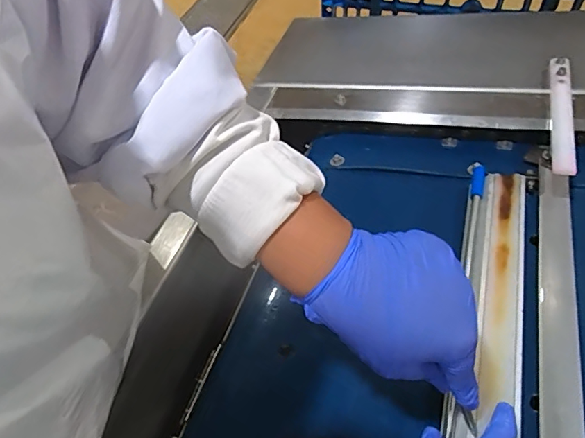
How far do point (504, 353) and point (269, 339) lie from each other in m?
0.20

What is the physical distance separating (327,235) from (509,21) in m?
0.61

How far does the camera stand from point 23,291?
21.8 centimetres

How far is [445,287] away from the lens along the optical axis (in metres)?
0.27

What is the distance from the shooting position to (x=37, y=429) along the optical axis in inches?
9.26

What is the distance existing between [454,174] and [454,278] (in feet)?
0.95

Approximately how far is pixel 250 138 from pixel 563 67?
1.490 feet

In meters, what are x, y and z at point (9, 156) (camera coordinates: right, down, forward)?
(-0.108, -0.024, 0.191)

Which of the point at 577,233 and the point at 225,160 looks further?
the point at 577,233

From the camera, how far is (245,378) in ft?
1.44

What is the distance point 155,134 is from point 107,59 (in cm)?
4.3

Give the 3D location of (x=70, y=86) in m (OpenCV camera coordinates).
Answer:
(-0.112, -0.067, 0.250)

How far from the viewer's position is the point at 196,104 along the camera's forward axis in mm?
267

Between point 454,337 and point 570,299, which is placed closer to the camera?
point 454,337

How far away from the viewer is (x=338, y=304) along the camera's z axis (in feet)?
0.87

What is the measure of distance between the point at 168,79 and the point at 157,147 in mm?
41

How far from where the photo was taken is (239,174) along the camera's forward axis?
0.878 ft

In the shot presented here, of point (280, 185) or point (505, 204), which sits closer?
point (280, 185)

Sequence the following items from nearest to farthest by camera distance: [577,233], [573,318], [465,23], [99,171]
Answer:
[99,171] < [573,318] < [577,233] < [465,23]

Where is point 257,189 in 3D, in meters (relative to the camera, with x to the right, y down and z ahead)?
(-0.019, -0.016, 0.264)

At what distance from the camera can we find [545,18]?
68.2 cm

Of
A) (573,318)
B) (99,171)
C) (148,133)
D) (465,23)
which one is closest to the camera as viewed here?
(148,133)

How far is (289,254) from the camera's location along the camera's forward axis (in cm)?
27.4
